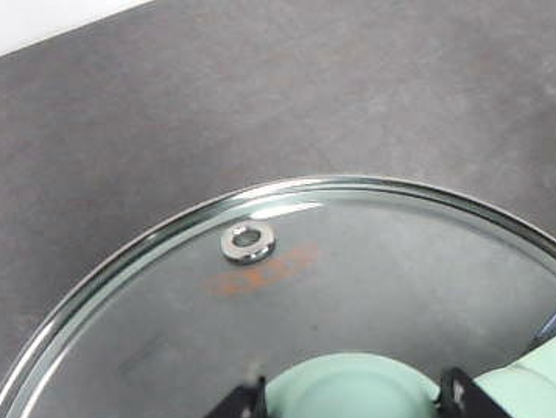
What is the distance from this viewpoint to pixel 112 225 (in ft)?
1.483

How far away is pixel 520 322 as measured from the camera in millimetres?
394

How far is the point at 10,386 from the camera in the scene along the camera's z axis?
0.160 m

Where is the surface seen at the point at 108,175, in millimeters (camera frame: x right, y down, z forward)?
(-108, -21, 471)

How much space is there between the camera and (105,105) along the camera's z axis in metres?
0.500

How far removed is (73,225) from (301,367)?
14.19 inches

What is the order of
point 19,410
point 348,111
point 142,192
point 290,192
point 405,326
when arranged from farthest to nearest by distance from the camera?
point 348,111 → point 142,192 → point 405,326 → point 290,192 → point 19,410

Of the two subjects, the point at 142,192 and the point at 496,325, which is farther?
the point at 142,192

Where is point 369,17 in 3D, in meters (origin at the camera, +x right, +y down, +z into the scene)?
(0.070, -0.146, 0.539)

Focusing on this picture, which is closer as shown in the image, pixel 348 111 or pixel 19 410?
pixel 19 410

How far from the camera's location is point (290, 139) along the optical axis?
0.483 meters

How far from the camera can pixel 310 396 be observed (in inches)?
4.33

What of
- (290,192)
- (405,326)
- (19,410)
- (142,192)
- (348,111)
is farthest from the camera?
(348,111)

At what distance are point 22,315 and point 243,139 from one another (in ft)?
0.571

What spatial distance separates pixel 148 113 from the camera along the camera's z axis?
49.6 cm

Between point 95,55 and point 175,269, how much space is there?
1.253 feet

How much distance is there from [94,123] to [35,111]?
0.041 m

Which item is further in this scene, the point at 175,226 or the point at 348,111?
the point at 348,111

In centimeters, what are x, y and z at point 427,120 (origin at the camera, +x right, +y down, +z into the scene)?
(10.4, -6.2, 48.8)

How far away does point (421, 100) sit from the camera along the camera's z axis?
19.58 inches

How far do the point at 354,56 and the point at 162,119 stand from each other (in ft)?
0.476

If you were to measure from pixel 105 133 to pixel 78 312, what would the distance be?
0.336 metres

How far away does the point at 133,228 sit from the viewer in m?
0.451
